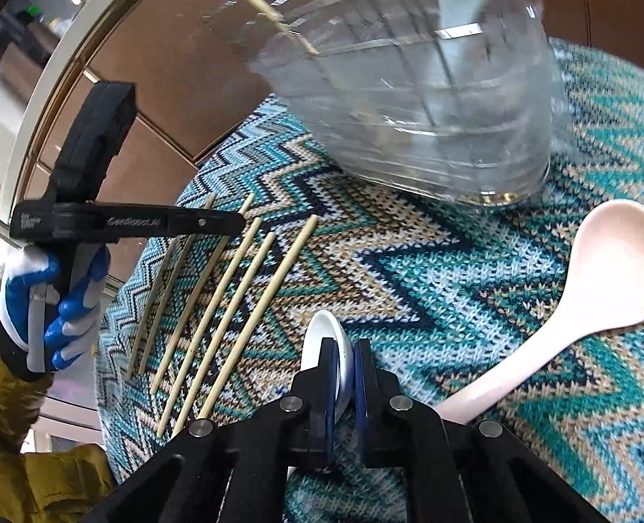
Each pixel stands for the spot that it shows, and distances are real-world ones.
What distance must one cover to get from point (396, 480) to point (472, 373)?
0.181 ft

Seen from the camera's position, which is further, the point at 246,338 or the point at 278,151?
the point at 278,151

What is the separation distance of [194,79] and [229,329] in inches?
15.63

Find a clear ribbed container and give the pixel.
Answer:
(408, 93)

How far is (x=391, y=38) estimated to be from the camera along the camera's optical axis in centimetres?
6.6

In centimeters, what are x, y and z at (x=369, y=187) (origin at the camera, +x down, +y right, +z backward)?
(-4.5, 2.8, -17.1)

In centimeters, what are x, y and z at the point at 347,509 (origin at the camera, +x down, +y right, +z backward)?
(11.0, 0.9, -9.3)

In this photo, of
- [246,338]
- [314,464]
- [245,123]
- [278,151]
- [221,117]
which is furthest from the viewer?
[221,117]

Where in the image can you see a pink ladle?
(620,262)

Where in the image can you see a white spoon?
(321,333)

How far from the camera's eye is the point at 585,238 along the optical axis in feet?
0.262

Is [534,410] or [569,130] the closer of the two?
[534,410]

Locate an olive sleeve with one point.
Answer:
[18,422]

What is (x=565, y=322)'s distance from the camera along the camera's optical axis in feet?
0.260

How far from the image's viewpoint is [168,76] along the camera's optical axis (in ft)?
1.104

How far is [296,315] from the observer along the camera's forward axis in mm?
156

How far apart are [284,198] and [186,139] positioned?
36.1 centimetres

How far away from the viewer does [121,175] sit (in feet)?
1.498

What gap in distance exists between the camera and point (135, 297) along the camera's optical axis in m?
0.287

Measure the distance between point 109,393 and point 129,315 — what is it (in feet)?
0.330

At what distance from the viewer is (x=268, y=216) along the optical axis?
0.210 m
